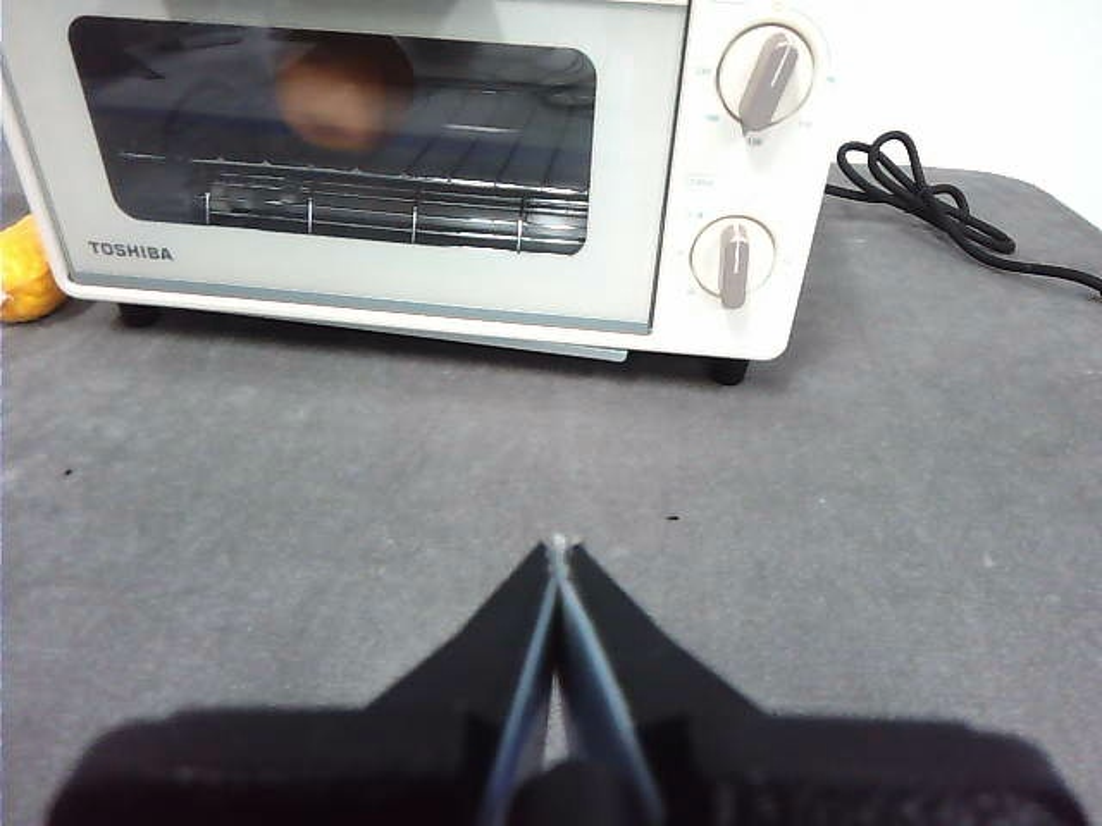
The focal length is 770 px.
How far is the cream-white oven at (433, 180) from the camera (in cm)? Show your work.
Real size ≈ 35.7 cm
Opposite edges: (23, 180), (823, 180)
Size in the image = 823 - 23 = 800 px
Distance from the camera = focal length * real size / size in the image = 770 * 35.7 / 800 = 34.4 cm
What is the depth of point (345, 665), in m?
0.249
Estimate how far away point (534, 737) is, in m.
0.103
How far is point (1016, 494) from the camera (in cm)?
34.0
